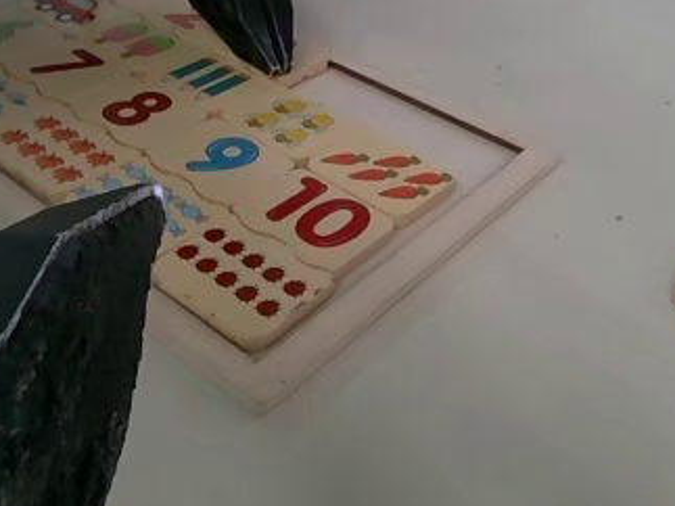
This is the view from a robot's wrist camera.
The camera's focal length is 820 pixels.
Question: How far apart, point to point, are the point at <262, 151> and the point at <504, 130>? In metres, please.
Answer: 0.078

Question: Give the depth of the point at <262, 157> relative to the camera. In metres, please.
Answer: 0.232

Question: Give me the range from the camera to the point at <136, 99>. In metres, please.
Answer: 0.252

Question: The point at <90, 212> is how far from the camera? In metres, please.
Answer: 0.085

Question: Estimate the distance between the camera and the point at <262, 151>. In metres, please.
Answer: 0.235

